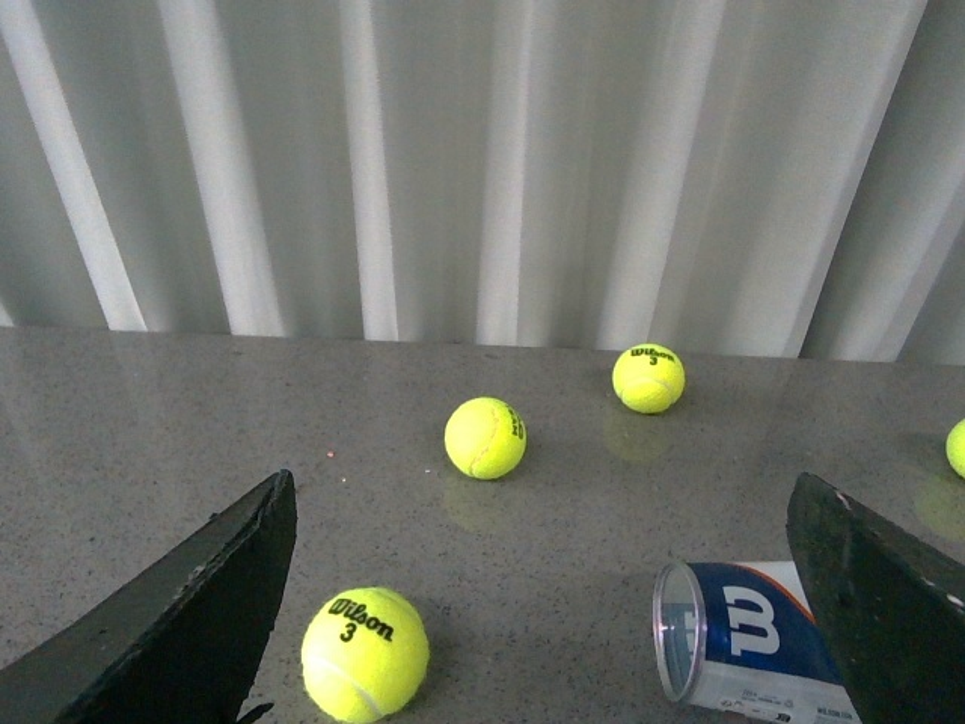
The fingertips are 27.1 centimeters off the table.
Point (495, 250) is 11.7 centimeters above the table.
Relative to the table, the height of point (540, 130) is 24.6 centimeters.
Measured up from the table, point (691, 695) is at 4.5 centimeters.
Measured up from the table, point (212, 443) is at 0.0 centimeters.
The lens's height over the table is 34.2 centimeters.
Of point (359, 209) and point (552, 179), point (359, 209) is lower.
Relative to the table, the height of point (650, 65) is 30.6 centimeters.
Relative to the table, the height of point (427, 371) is 0.0 centimeters.
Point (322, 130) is 22.8 centimeters above the table.
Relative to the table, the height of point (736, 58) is 31.7 centimeters.
